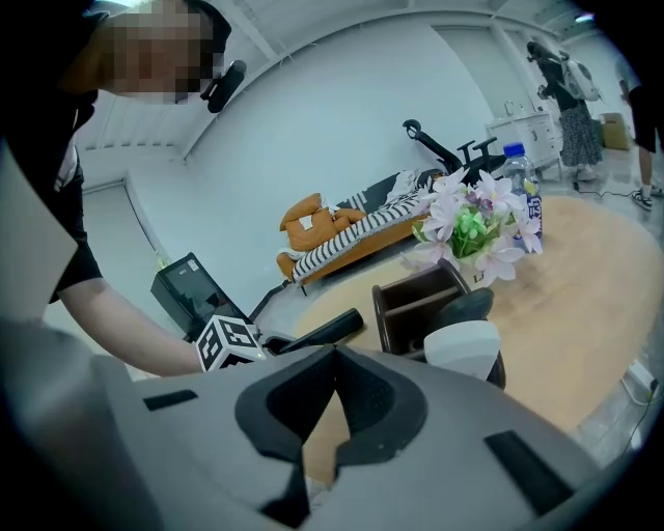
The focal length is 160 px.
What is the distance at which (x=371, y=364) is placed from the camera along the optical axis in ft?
0.249

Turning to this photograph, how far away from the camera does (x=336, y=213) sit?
167.9 cm

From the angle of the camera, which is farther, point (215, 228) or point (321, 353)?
point (215, 228)

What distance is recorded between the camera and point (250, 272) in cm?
236.4

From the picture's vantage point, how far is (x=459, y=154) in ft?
4.196

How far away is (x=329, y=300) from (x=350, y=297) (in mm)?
80

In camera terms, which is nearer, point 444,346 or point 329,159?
point 444,346

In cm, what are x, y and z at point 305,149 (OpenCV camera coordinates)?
(-33.6, -137.1, 156.6)

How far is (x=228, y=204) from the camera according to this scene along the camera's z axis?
76.88 inches

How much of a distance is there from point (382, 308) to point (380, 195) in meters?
1.722

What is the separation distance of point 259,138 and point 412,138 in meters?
1.765

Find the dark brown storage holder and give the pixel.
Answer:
[416, 300]

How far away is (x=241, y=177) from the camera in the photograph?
1.771 metres

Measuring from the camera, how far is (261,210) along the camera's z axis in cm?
194.8

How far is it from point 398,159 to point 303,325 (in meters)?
1.924

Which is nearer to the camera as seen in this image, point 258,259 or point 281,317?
point 281,317

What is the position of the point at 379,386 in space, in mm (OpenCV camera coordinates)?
(22, 58, 64)

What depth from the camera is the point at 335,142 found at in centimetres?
149.9
